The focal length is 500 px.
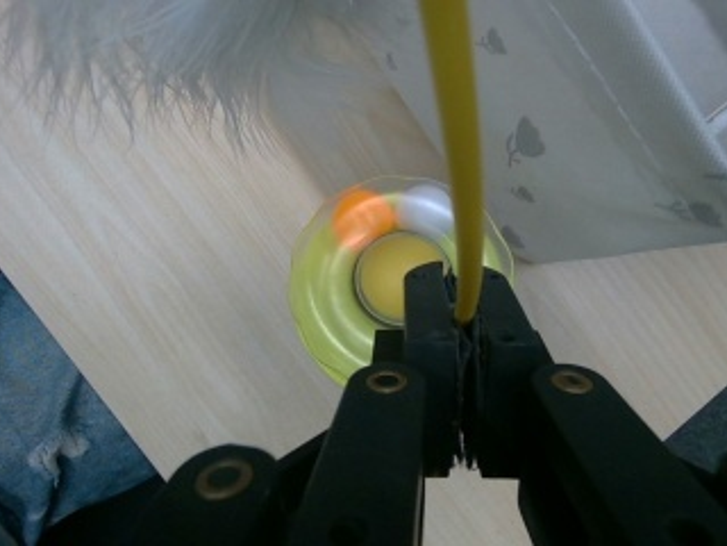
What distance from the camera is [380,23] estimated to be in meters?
0.281

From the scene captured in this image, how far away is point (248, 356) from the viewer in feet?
1.045

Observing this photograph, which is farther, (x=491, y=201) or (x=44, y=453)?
(x=44, y=453)

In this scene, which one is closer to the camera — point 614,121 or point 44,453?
point 614,121

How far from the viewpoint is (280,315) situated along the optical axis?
32.0 cm

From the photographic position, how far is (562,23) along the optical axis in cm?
15.0

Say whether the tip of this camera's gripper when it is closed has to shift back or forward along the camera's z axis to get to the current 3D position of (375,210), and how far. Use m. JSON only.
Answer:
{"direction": "forward", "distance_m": 0.064}

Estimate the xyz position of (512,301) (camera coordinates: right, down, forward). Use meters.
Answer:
(0.029, 0.006, 0.093)

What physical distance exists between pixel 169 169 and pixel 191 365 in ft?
0.405

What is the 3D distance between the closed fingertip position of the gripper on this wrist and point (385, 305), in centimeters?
6.2

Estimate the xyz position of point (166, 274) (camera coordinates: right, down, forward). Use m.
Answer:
(-0.122, 0.001, 0.319)

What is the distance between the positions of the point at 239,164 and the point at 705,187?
262 mm

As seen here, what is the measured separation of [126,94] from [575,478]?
0.346 meters

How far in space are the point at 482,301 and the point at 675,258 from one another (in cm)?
30.8

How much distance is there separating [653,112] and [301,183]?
223 mm

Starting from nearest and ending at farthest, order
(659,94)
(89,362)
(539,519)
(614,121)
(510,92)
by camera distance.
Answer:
(539,519) < (659,94) < (614,121) < (510,92) < (89,362)

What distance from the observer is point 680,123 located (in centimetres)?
13.3

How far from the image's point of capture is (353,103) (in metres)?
0.326

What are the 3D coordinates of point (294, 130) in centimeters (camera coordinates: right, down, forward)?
(-4.4, -9.2, 32.5)

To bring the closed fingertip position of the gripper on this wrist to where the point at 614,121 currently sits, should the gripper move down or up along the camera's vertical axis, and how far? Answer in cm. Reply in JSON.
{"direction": "up", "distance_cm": 5.7}

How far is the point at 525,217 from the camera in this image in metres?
0.268

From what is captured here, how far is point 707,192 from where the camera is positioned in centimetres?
14.0

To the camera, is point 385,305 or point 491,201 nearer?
point 385,305

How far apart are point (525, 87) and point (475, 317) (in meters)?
0.133

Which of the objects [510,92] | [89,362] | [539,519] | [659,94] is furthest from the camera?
[89,362]

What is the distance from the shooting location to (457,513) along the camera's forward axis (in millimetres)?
318

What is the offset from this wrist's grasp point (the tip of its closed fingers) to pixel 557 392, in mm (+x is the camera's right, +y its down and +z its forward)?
(8, 10, -44)
